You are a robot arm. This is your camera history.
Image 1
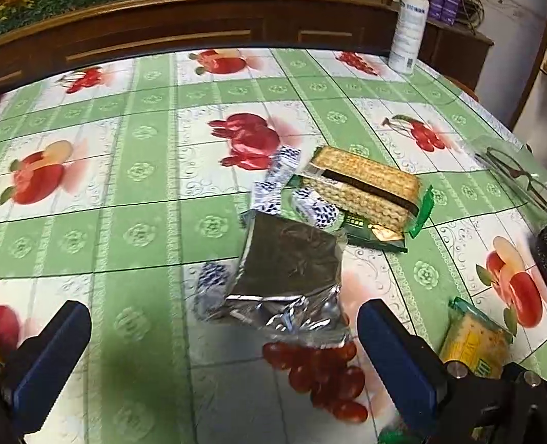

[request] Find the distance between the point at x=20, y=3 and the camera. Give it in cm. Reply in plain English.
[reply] That's 61.7cm.
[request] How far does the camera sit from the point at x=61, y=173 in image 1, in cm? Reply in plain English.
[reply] Close to 23.7cm.
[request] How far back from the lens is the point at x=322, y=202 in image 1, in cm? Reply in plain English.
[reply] 22.3cm from the camera.
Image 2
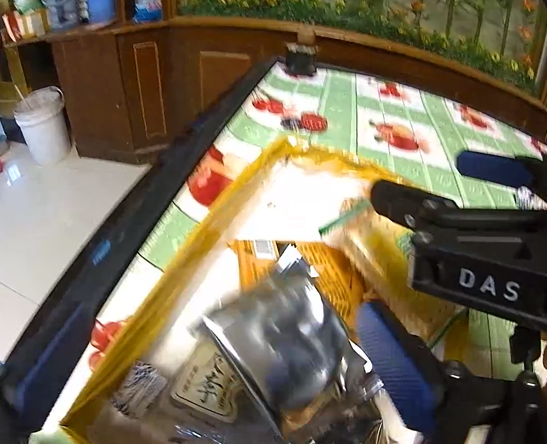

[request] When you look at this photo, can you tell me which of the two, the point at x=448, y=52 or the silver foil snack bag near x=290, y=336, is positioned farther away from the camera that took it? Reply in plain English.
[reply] Farther: the point at x=448, y=52
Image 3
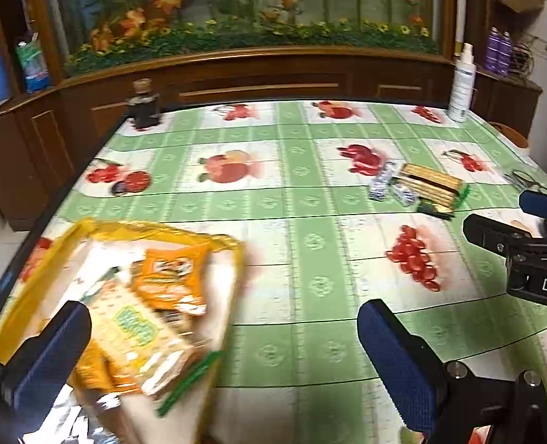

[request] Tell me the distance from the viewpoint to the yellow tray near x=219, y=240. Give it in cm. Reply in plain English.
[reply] I'd estimate 29.0cm.
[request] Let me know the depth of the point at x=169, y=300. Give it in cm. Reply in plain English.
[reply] Roughly 22.5cm from the viewpoint.
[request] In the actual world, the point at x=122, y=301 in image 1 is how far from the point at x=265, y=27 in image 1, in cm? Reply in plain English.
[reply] Somewhere around 111.2cm.
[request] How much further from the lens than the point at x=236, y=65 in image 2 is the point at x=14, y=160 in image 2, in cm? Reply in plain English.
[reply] Depth difference is 24.6cm.
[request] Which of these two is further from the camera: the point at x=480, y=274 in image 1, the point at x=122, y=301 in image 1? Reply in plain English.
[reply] It's the point at x=480, y=274 in image 1.
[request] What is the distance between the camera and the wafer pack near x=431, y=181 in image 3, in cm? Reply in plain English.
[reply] The camera is 37.5cm from the wafer pack near x=431, y=181 in image 3.
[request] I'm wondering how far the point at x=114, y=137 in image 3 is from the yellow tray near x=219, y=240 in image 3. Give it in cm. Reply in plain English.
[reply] About 39.5cm, straight-line.
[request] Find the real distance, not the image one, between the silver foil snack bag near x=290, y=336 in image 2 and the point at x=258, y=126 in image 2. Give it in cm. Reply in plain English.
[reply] That's roughly 30.8cm.
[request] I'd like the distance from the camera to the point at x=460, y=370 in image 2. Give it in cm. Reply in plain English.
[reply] It's roughly 7.1cm from the lens.
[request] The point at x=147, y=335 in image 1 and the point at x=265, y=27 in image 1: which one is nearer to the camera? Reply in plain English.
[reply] It looks like the point at x=147, y=335 in image 1 is nearer.
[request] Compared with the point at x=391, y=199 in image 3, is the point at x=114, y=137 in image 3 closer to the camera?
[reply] no
